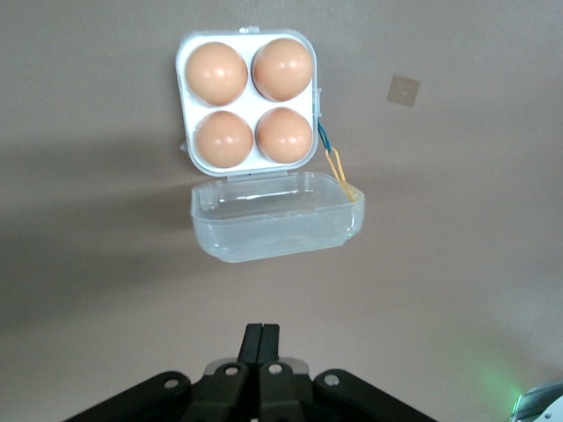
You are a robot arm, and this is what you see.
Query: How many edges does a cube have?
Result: A cube has twelve edges.
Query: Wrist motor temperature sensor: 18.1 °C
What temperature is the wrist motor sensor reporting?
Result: The wrist motor sensor is reporting 18.1 °C.
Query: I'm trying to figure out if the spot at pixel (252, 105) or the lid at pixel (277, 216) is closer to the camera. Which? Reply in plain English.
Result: The spot at pixel (252, 105) and the lid at pixel (277, 216) differ in depth, and the closer of them is the lid.
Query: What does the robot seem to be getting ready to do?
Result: Handling an egg container
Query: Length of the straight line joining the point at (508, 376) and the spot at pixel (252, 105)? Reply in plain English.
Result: In the real scene, the point at (508, 376) and the spot at pixel (252, 105) are separated by 56.7 centimetres, point to point.
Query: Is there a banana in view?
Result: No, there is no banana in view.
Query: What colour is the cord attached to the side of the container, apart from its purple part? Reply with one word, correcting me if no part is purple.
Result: Teal-and-yellow
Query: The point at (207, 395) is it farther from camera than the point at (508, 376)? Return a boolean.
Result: False
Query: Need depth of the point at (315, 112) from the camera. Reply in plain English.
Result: Along the camera's viewing axis, the point at (315, 112) is 26.6 centimetres out.
